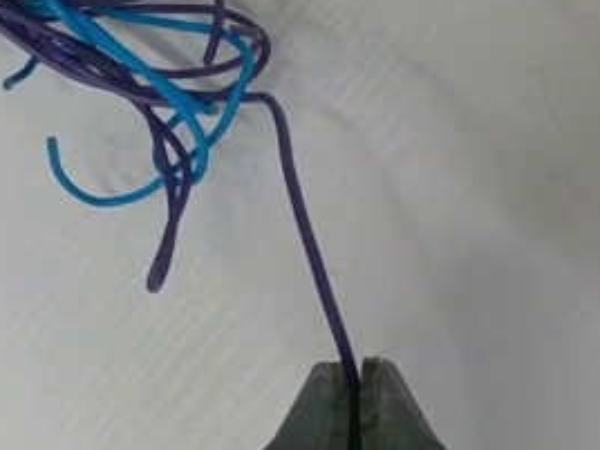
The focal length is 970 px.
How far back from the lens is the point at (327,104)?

about 20.2 centimeters

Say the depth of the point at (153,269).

about 21.2 centimeters

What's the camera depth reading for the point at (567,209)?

about 18.7 centimeters

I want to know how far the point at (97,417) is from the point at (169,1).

about 9.3 centimeters

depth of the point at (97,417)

about 21.7 centimeters

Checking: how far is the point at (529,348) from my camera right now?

about 18.9 centimeters

